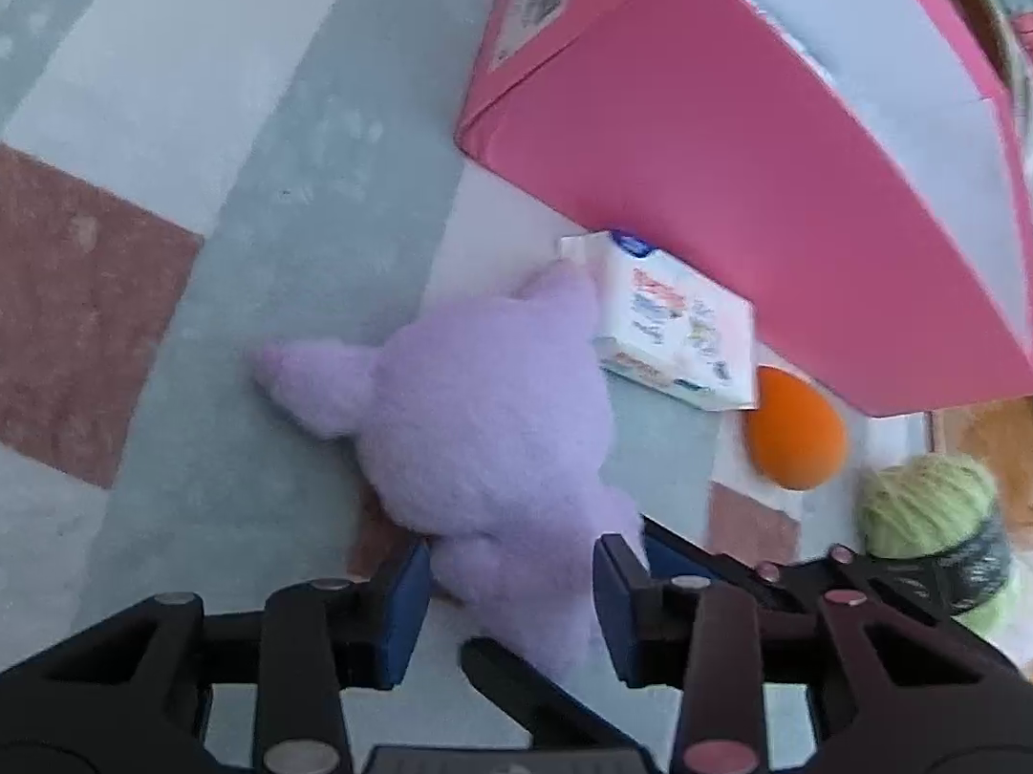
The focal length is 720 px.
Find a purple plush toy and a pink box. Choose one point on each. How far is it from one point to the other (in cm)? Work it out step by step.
Purple plush toy: at (475, 419), depth ≈ 16.4 cm
Pink box: at (719, 61), depth ≈ 16.6 cm
Difference in the image plane ≈ 11.1 cm
Depth difference = 16.6 - 16.4 = 0.2 cm
Straight-line distance = sqrt(difference in the image plane^2 + depth difference^2) = sqrt(11.1^2 + 0.2^2) = 11.1 cm
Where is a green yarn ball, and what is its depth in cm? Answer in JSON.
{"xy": [926, 505], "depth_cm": 30.1}
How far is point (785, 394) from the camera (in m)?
0.273
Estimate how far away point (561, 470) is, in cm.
16.9
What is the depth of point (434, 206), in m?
0.215
